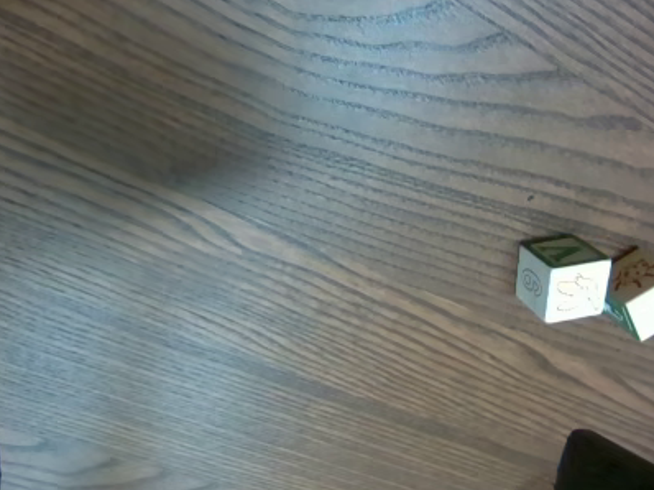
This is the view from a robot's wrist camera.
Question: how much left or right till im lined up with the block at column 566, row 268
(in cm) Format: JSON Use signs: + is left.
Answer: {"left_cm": -13.7}

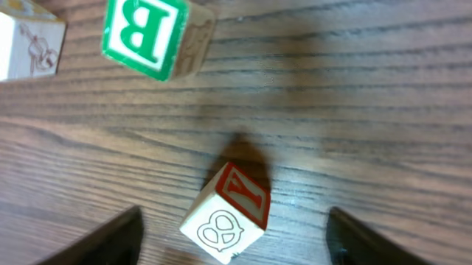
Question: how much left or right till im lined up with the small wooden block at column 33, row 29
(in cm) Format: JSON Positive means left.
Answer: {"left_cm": 9.1}

